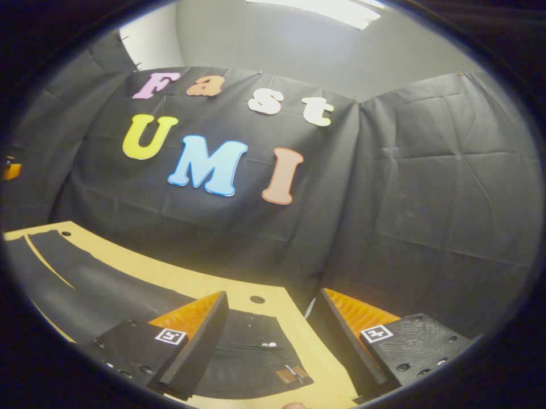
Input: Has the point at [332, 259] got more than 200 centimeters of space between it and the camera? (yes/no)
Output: no
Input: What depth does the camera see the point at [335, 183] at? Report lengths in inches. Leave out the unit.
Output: 41.1
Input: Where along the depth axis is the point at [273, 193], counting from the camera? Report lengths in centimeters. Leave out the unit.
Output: 97.9
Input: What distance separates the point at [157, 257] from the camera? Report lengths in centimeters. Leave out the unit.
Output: 84.8
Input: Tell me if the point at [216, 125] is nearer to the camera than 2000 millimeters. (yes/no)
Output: yes
